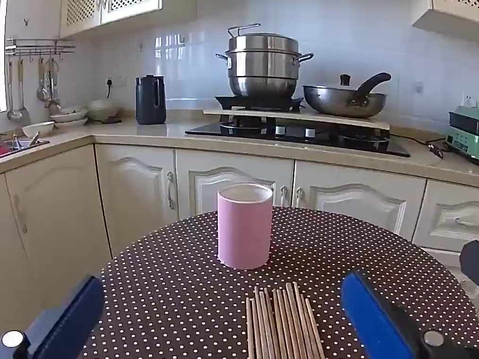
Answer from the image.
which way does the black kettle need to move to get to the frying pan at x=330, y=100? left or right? right
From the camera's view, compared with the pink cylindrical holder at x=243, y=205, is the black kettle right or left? left
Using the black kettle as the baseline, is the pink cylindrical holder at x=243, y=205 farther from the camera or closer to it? closer
